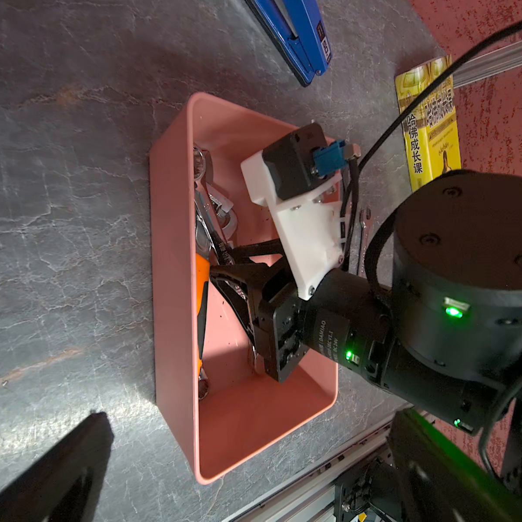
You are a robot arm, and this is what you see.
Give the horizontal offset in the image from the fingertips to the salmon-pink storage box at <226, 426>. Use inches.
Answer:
0.8 in left.
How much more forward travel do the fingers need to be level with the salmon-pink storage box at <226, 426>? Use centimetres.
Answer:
Something like 9.6 cm.
